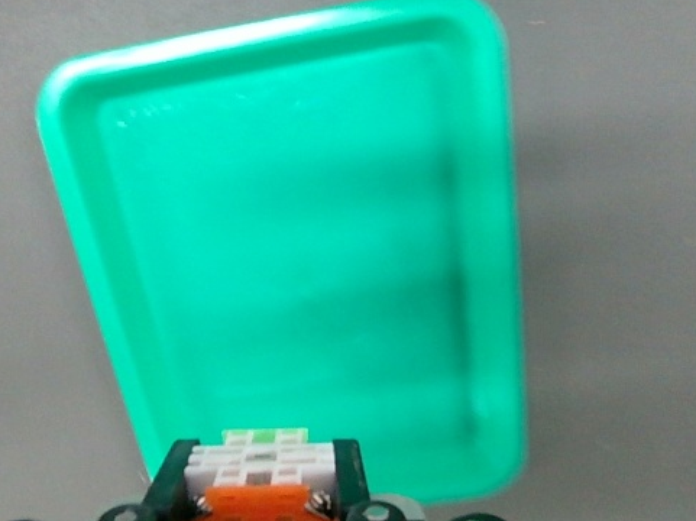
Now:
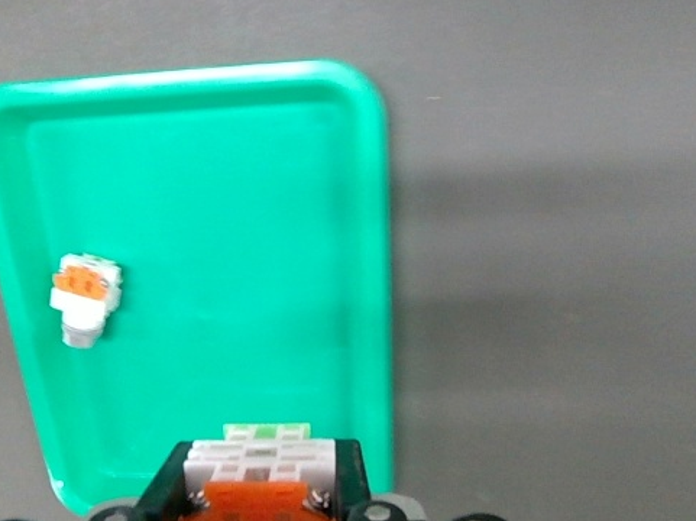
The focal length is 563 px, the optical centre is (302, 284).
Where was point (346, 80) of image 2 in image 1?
[454, 9]
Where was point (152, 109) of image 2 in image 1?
[234, 69]
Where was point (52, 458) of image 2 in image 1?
[150, 453]
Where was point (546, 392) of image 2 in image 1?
[671, 329]
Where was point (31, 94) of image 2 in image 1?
[104, 66]
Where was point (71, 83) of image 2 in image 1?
[147, 48]
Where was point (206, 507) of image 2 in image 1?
moved
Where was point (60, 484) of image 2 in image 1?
hidden
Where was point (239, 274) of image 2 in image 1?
[337, 240]
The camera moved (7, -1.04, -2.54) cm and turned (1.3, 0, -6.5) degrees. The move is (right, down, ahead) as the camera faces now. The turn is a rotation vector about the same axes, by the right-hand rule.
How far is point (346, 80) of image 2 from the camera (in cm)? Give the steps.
Match in image 1: (454, 9)
Lens distortion: small
Without the rotation = (454, 9) rotated by (-1.3, 0, 6.5) degrees = (482, 43)
Disparity in x = 482 − 346 = 136 px
Pixels from centre = 482 − 302 = 180 px
Depth = (focal length × move right − pixels from centre × move ahead) ÷ disparity = (563 × 7 − 180 × (-2.54)) ÷ 136 = (3941 − (-457.2)) ÷ 136 = 4398.2 ÷ 136 = 32.3 cm
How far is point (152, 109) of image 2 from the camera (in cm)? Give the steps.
Match in image 1: (234, 69)
Lens distortion: small
Without the rotation = (234, 69) rotated by (-1.3, 0, 6.5) degrees = (258, 77)
Disparity in x = 258 − 152 = 106 px
Pixels from centre = 258 − 302 = -44 px
Depth = (focal length × move right − pixels from centre × move ahead) ÷ disparity = (563 × 7 − (-44) × (-2.54)) ÷ 106 = (3941 − 111.76) ÷ 106 = 3829.24 ÷ 106 = 36.1 cm
